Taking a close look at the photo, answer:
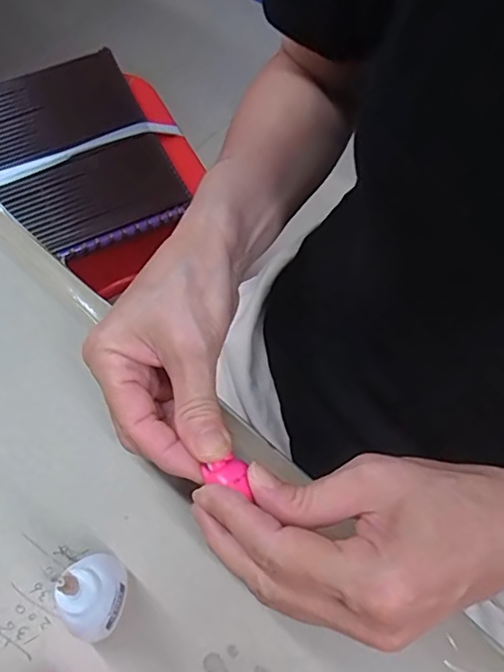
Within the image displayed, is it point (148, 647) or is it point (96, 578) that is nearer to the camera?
point (96, 578)

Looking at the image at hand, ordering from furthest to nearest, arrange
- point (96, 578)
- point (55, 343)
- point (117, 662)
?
point (55, 343) > point (117, 662) > point (96, 578)

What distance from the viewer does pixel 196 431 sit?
0.240 m

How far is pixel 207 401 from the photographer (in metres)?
0.243

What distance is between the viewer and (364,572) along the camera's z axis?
0.618ft

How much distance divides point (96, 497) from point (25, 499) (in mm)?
37

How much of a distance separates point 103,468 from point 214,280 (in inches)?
4.60

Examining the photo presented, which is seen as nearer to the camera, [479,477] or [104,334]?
[479,477]

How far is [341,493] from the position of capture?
22.3 cm

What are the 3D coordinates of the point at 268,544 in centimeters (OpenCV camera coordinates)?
(0.5, 7.5, 19.7)

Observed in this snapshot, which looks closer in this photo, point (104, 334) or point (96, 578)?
point (96, 578)

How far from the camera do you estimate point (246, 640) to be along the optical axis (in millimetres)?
252

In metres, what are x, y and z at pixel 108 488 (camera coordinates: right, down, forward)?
(-0.075, 0.080, 0.278)

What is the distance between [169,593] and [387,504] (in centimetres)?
11.8

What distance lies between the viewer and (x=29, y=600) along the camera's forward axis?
250mm

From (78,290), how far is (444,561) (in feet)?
0.784

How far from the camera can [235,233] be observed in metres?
0.274

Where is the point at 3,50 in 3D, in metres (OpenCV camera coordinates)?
(-0.711, -0.811, 1.521)

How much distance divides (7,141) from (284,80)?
484 millimetres

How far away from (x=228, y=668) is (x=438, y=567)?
11.4 cm

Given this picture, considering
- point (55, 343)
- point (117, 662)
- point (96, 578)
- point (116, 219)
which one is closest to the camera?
point (96, 578)

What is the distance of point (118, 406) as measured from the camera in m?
0.240

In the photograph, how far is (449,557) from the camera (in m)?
0.200
